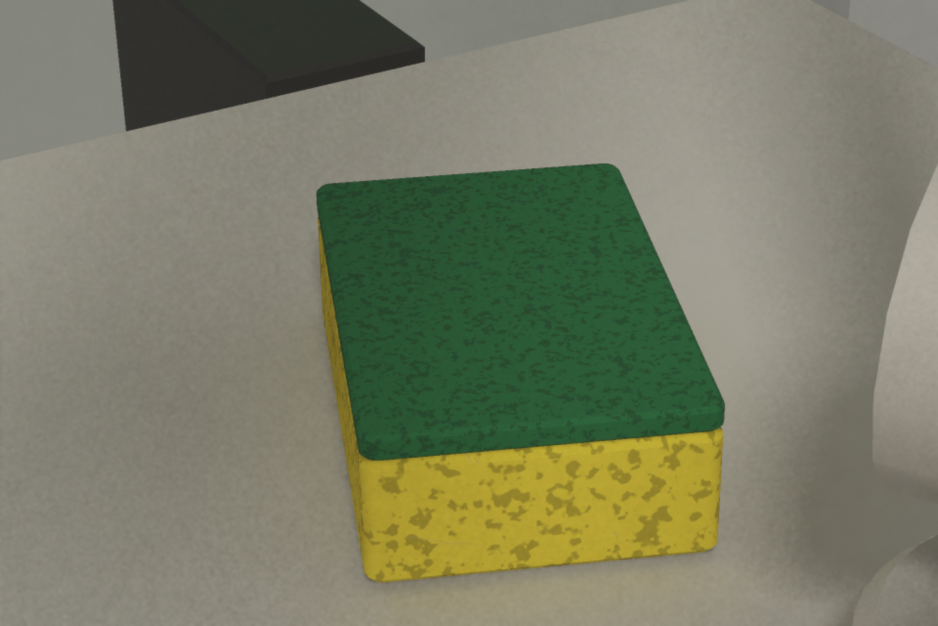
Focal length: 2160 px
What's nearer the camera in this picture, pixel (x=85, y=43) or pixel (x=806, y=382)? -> Pixel (x=806, y=382)
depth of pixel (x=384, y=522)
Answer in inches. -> ~17.0 in
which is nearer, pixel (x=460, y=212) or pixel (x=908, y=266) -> Pixel (x=908, y=266)
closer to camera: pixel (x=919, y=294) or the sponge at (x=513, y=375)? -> Pixel (x=919, y=294)
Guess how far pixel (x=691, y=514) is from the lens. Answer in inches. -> ~17.4 in
